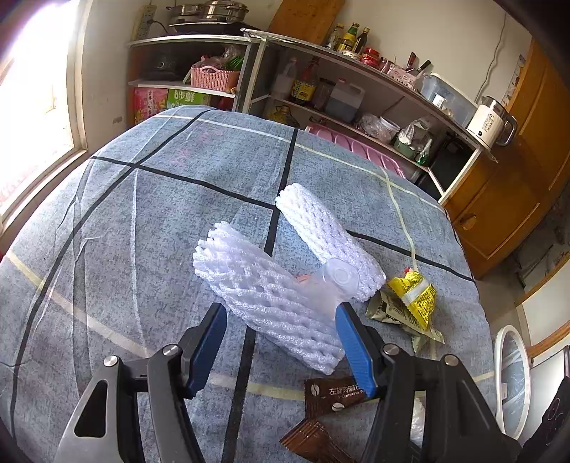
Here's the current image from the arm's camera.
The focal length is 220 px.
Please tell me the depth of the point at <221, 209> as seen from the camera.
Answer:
I'd estimate 186 millimetres.
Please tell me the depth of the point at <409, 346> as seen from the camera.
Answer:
I'd estimate 154 millimetres.
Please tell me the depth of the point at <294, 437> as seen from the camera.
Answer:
I'd estimate 94 millimetres.
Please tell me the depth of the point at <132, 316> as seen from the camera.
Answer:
I'd estimate 110 millimetres.
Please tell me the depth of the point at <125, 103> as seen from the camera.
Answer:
I'd estimate 772 millimetres.
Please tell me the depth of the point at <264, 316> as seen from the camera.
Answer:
I'd estimate 112 millimetres.
